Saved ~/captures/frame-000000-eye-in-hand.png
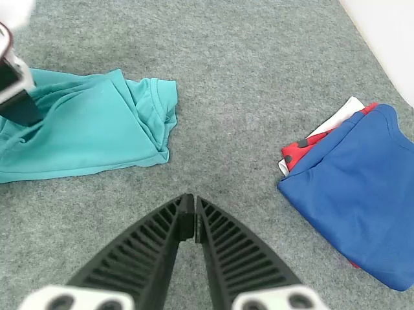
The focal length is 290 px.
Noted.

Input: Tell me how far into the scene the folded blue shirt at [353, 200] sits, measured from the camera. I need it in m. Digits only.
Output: 0.298
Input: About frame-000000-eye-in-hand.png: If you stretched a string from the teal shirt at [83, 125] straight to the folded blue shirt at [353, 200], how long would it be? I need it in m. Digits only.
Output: 0.276
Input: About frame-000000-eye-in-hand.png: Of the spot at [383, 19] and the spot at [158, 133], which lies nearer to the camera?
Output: spot at [158, 133]
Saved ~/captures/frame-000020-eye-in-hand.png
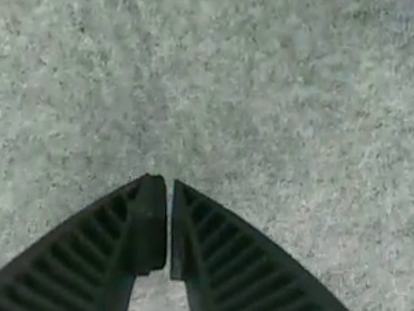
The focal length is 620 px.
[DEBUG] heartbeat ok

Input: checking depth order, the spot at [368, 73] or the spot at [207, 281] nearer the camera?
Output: spot at [207, 281]
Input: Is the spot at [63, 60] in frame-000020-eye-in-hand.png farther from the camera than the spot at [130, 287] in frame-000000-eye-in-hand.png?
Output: Yep.
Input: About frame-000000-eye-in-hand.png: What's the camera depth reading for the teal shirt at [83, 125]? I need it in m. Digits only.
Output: 0.277
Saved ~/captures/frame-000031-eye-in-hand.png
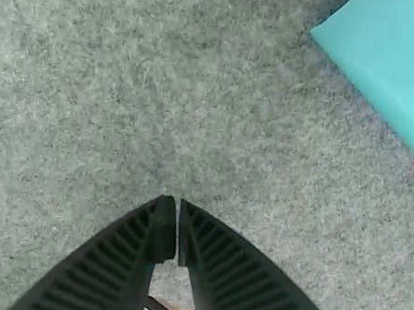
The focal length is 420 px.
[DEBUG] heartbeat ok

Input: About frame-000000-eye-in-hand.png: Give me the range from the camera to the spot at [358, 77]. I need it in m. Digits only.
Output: 0.459
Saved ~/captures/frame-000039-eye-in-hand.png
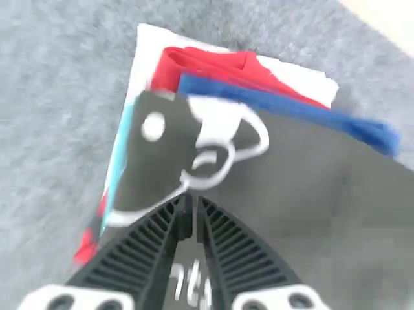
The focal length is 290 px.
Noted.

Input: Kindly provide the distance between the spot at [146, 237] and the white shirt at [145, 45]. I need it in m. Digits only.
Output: 0.159
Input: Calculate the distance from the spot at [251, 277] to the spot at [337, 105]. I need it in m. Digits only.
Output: 0.176
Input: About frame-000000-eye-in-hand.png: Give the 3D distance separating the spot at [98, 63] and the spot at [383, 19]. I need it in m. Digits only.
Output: 0.467
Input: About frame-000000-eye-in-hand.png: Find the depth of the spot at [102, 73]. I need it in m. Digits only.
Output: 0.336
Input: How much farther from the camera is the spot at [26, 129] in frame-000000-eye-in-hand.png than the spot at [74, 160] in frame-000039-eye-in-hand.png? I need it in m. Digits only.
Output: 0.050
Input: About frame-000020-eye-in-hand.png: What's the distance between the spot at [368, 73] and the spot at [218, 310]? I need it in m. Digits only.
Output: 0.160
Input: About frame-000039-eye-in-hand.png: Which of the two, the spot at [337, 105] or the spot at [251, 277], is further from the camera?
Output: spot at [337, 105]
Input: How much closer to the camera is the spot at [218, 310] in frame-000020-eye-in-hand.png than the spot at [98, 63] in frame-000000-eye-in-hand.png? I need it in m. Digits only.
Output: 0.241
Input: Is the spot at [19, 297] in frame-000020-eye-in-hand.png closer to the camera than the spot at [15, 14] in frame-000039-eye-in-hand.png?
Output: Yep.
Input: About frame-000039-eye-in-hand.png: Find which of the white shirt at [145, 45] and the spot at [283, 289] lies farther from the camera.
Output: white shirt at [145, 45]
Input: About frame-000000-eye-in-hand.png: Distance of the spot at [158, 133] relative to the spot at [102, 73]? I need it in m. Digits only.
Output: 0.106
